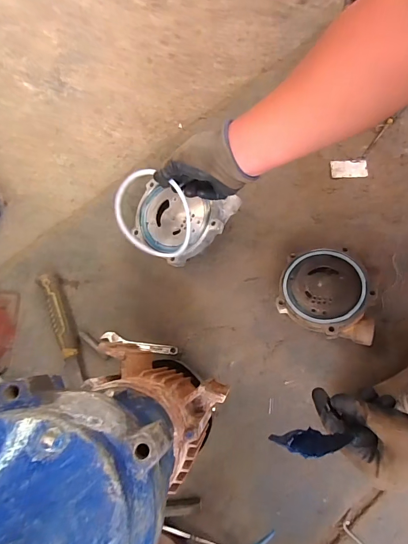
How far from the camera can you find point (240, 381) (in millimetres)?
644

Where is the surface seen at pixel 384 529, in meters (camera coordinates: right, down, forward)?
(0.319, 0.449, 0.552)

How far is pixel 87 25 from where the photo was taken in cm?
91.0

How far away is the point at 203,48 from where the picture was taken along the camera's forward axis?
33.34 inches

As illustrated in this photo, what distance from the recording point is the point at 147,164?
0.779 meters

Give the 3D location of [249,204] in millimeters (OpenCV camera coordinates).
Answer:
(104, -142, 713)

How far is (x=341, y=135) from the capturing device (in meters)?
0.364

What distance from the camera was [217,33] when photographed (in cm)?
85.1

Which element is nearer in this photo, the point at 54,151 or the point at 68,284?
the point at 68,284

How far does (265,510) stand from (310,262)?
446mm

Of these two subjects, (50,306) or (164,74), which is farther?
(164,74)

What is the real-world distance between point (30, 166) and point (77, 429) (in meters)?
0.747

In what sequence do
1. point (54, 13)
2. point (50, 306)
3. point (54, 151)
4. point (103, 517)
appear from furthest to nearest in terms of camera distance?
point (54, 13) > point (54, 151) > point (50, 306) > point (103, 517)

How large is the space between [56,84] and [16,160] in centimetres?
21.3

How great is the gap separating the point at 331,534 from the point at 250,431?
0.219 m

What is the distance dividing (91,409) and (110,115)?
0.746 meters

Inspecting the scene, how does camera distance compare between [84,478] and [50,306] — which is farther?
[50,306]

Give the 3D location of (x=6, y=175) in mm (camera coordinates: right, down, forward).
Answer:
(-418, -211, 824)

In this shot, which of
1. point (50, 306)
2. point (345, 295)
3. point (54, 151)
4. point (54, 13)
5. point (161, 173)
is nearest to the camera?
point (161, 173)

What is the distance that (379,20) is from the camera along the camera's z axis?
0.268 m

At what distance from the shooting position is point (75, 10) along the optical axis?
3.025 feet

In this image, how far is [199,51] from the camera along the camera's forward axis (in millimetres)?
843

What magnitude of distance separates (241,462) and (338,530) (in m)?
0.203
